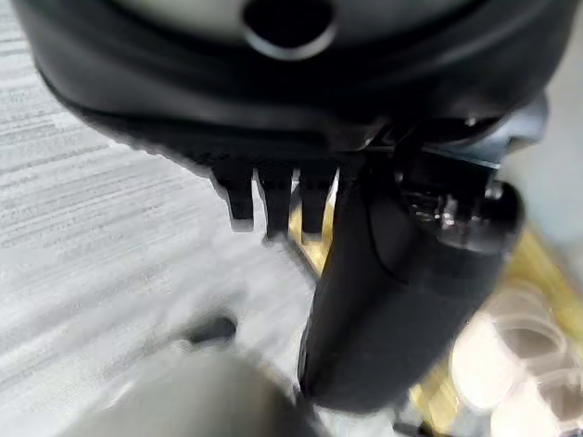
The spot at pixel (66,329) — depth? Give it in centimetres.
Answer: 50.1 centimetres
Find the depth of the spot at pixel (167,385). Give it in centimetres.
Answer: 14.7 centimetres
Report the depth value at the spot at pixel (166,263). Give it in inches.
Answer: 22.7 inches
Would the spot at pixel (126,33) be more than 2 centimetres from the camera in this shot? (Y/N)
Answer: Y
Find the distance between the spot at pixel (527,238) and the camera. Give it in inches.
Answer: 17.6 inches
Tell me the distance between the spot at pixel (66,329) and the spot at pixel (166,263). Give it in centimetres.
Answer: 19.1 centimetres
